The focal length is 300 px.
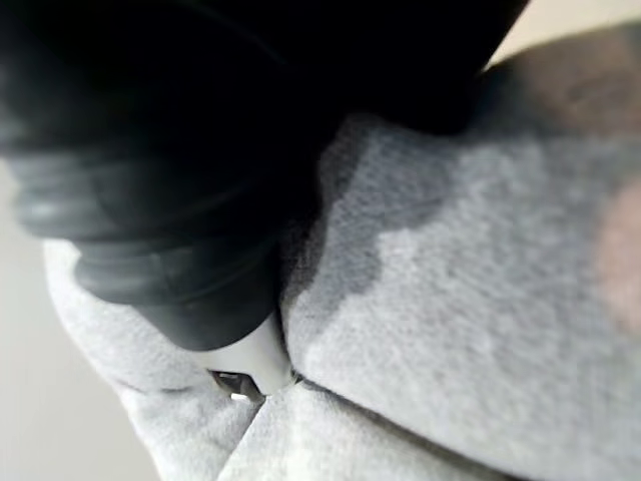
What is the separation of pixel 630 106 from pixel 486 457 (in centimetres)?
7.2

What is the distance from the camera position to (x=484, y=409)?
6.3 cm

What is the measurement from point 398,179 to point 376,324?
0.111 ft

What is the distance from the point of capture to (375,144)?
0.067 metres

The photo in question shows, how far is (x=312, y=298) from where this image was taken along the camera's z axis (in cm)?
7.4

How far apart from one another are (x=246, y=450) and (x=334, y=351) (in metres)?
0.047

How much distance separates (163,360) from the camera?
0.091 meters

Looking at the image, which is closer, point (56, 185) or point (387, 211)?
point (56, 185)

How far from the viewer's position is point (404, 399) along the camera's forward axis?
73 millimetres

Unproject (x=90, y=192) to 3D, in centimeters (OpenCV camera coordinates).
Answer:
(-3.5, -1.0, 4.7)

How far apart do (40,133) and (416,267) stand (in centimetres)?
6.7

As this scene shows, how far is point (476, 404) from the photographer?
6.4 centimetres

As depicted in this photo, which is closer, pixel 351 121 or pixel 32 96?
pixel 32 96

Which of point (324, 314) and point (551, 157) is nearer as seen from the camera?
point (551, 157)

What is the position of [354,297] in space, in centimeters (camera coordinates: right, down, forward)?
(1.0, 1.1, 7.4)

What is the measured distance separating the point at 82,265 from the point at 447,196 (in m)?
0.078

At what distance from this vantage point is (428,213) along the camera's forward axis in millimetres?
64

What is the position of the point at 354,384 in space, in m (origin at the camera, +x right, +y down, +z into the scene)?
(0.010, 0.033, 0.076)

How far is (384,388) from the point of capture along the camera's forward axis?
0.245 ft

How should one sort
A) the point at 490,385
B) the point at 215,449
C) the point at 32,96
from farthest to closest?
the point at 215,449
the point at 490,385
the point at 32,96

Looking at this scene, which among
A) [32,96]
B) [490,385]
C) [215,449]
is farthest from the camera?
[215,449]

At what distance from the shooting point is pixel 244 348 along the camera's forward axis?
7.2cm

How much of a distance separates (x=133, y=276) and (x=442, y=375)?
0.069m
